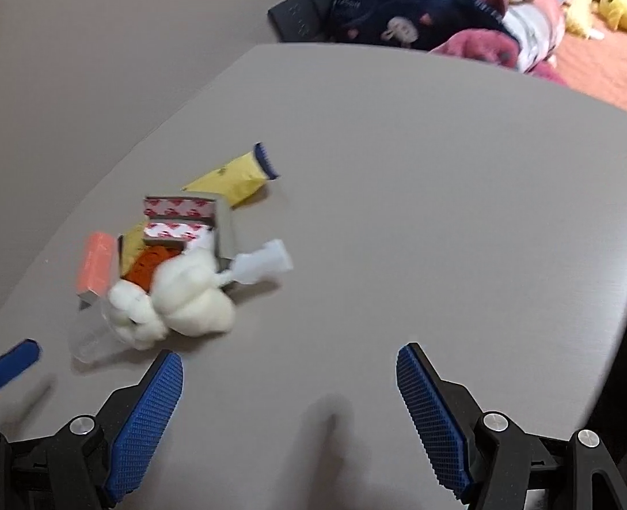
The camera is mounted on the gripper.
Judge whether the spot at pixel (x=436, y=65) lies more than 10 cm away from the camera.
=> Yes
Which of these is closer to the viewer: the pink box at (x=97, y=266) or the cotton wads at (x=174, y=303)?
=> The cotton wads is nearer.
